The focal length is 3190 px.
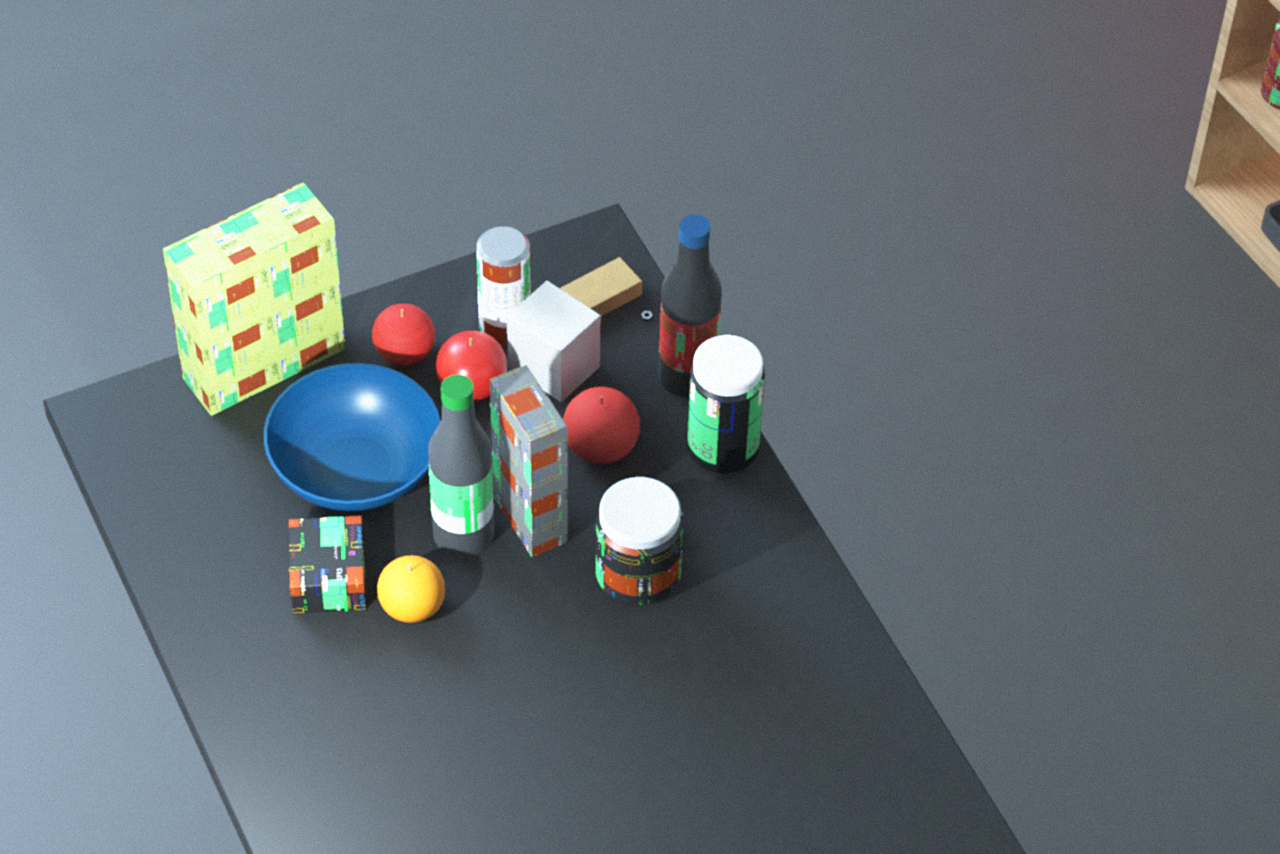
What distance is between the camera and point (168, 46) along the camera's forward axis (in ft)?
15.292

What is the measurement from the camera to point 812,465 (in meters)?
4.212

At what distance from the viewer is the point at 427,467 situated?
3.128 meters

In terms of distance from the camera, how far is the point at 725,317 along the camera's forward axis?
4.365 metres

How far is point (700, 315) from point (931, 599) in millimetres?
1031

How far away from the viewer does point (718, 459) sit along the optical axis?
3176mm

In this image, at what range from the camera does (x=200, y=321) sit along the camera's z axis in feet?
10.231

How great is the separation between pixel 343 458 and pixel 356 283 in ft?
3.990

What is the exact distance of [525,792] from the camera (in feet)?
9.744

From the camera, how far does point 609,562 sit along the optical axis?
3059mm

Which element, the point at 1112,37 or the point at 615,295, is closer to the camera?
the point at 615,295

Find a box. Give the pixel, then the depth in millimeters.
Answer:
(327,564), 3068 millimeters

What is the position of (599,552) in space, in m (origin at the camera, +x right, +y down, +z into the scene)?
(-0.039, 0.121, 3.069)

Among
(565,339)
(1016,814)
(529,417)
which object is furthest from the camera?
(1016,814)

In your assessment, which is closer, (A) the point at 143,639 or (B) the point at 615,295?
(B) the point at 615,295

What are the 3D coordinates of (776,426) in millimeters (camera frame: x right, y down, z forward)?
(182, -1, 4251)

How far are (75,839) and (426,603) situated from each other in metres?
0.986

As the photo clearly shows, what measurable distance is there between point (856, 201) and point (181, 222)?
946 mm
